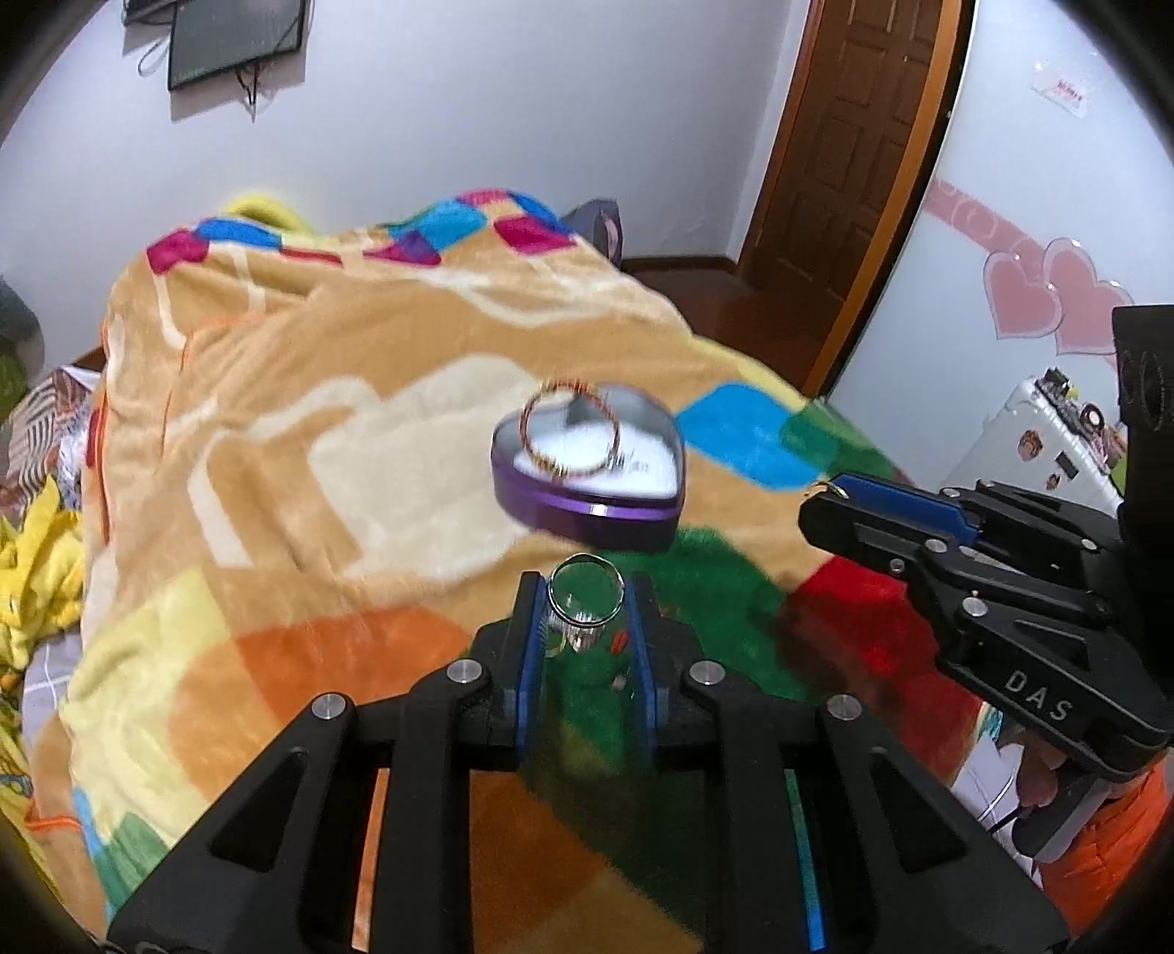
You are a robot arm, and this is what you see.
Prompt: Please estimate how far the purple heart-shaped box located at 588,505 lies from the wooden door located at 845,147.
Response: roughly 79.7 inches

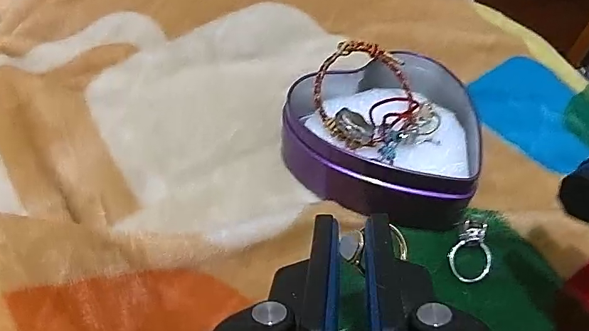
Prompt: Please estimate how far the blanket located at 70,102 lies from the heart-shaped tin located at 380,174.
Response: roughly 6.7 inches

